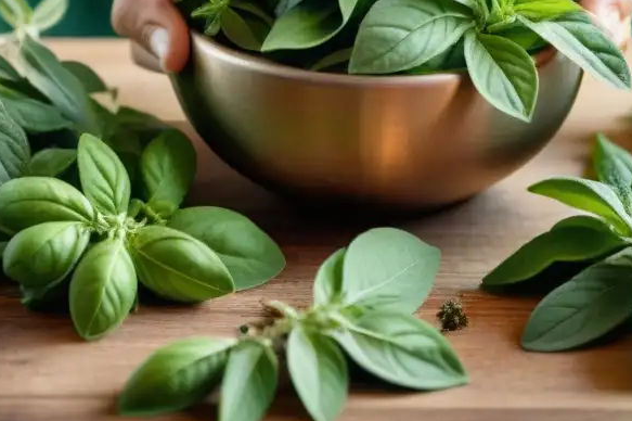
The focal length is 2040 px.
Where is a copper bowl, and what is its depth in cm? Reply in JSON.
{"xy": [364, 129], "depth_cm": 85.5}
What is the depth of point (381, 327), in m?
0.80
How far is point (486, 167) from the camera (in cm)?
88.7
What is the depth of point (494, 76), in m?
0.83
